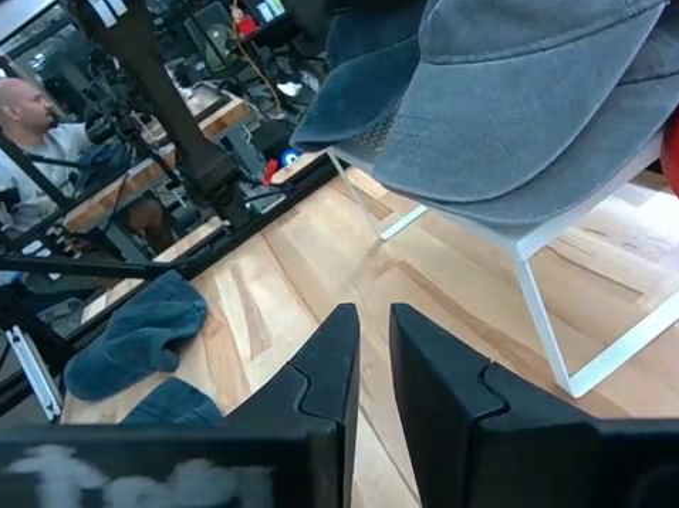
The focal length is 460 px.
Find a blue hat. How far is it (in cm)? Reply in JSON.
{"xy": [159, 318], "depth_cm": 65.2}
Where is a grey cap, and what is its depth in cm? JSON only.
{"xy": [374, 51], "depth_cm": 34.6}
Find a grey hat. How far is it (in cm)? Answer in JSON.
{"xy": [526, 56], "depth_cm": 22.3}
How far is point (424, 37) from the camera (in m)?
0.257
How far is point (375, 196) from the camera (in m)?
0.676
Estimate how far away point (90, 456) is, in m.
0.034
